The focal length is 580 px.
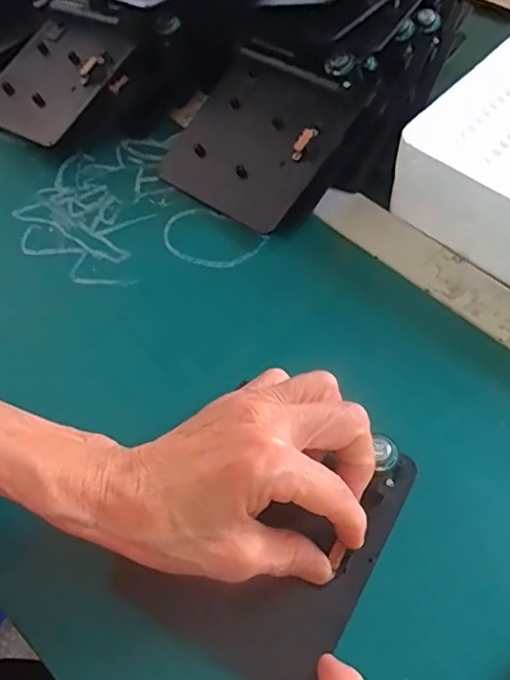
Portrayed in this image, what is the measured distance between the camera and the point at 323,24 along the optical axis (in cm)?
41.2

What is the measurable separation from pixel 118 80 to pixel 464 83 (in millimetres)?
250

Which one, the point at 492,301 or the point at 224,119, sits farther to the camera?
the point at 224,119

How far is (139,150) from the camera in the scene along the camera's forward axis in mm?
468

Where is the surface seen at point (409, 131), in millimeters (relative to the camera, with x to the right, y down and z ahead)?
(99, -130, 381)

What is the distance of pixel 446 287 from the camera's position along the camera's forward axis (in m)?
0.376

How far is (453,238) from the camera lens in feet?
1.293

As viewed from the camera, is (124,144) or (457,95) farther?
(124,144)

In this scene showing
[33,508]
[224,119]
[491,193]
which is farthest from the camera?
[224,119]

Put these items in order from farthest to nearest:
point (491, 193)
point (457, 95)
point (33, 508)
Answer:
point (457, 95) > point (491, 193) > point (33, 508)

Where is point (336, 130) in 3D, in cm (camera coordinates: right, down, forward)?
(5.6, -13.8, 40.8)

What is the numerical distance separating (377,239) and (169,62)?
0.216m

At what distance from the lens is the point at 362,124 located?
0.427 metres

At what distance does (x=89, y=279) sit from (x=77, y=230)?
0.152ft

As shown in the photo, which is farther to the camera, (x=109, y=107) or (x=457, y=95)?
(x=109, y=107)

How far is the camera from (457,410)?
346 mm

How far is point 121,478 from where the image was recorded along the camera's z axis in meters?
0.243

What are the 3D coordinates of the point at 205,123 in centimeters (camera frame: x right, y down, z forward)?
(-3.5, -15.6, 45.3)

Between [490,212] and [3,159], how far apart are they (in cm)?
35.4

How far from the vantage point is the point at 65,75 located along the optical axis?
18.59 inches

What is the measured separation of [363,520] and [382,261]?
19.4 cm

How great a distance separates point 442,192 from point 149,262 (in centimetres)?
19.7

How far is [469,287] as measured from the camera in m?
0.376
